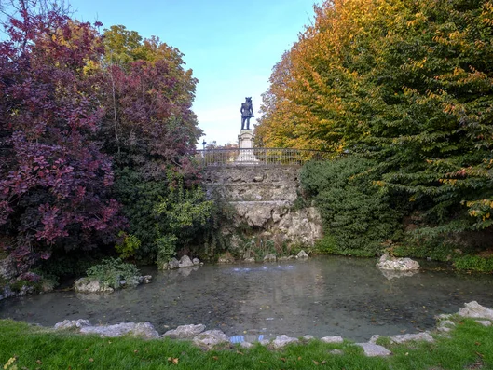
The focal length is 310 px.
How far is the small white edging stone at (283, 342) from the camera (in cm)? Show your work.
Opposite edges: (273, 346), (297, 338)
Real size: about 34.5 cm
Size in the image = sqrt((297 - 273)^2 + (346 - 338)^2) = 25 px
Depth = focal length * real size / size in the image = 310 * 34.5 / 25 = 427.8 cm
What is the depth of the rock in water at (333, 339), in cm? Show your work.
Opposite edges: (320, 339), (343, 339)
Real size: about 31.5 cm
Size in the image = 343 - 320 = 23 px
Depth = focal length * real size / size in the image = 310 * 31.5 / 23 = 424.6 cm
